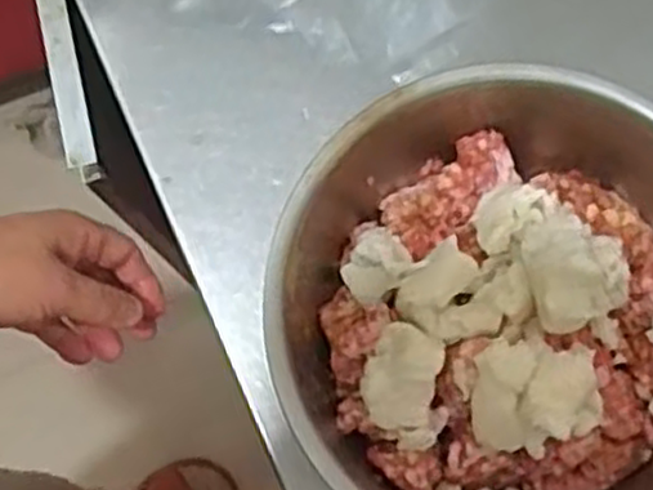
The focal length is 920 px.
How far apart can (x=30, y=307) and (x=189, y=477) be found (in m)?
0.89

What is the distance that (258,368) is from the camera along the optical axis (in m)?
0.56

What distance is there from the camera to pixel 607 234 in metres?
0.49

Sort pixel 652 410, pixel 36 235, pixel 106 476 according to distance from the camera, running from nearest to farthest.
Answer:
pixel 36 235
pixel 652 410
pixel 106 476

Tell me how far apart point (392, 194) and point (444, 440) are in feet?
0.48

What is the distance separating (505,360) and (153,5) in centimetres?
32.9

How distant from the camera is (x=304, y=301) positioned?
50.6 cm

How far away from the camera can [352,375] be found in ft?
1.65

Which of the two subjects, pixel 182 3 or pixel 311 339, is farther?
pixel 182 3

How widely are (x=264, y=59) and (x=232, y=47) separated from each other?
0.87 inches

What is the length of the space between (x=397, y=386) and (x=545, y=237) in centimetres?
10.6

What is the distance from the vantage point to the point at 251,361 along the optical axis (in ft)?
1.85

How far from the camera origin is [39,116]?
1.35 m

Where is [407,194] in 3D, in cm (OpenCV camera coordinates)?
(4.8, -3.0, 53.8)

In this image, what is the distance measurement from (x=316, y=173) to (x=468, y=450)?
0.560 feet

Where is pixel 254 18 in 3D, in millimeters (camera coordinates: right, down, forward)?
(-45, -142, 576)

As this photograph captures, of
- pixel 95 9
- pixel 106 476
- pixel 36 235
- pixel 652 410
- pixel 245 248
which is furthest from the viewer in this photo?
pixel 106 476

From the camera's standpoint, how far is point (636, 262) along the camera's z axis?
0.49 m

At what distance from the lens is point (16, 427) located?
131.5cm

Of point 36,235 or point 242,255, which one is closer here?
point 36,235

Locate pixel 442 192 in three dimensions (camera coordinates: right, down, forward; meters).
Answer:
(0.064, -0.029, 0.505)

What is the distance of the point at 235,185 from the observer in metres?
0.57

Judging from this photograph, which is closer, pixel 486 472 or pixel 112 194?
pixel 486 472
